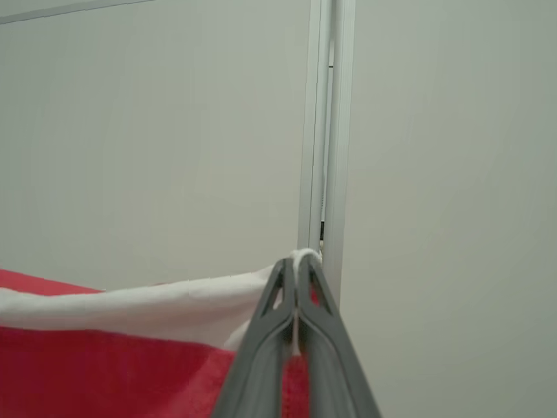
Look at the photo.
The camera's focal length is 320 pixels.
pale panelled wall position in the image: column 493, row 174
